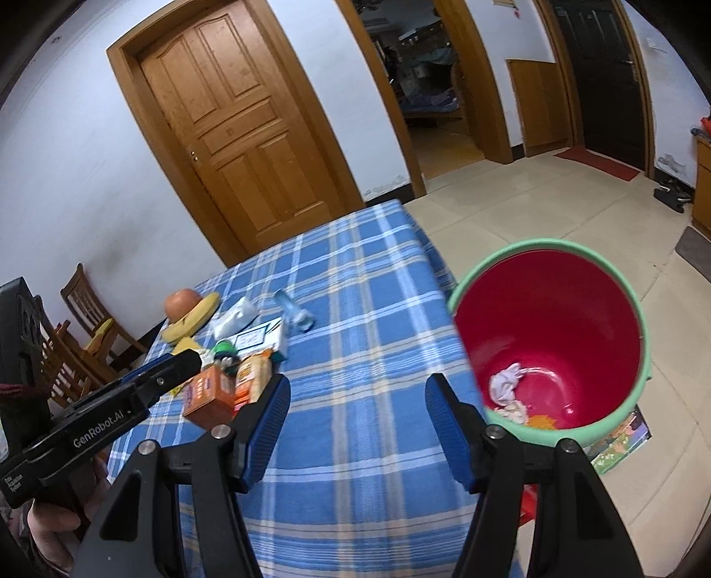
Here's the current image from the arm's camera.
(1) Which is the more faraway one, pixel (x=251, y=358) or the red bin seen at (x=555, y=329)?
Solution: the red bin seen at (x=555, y=329)
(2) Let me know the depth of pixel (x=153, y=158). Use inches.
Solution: 41.6 inches
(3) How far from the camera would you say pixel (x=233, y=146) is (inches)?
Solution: 55.0 inches
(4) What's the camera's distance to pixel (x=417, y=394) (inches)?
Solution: 7.9 inches
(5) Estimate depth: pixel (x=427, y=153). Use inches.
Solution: 97.5 inches
